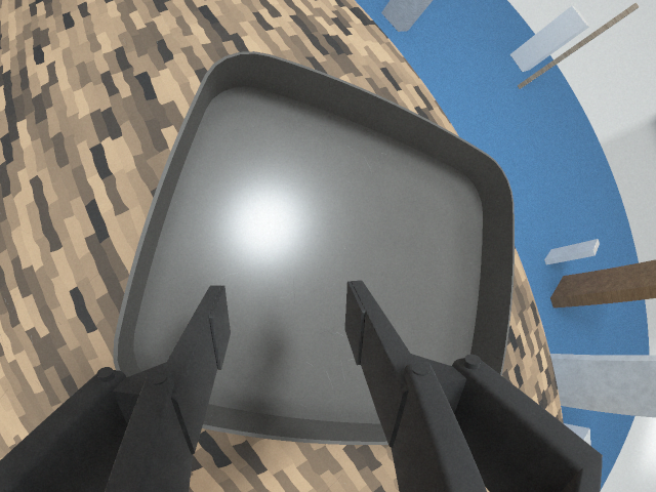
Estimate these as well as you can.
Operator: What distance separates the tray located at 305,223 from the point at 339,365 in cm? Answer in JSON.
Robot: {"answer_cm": 9.8}
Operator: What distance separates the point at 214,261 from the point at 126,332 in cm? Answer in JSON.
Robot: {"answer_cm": 6.9}
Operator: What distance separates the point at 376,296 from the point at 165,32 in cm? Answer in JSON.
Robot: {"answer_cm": 27.7}
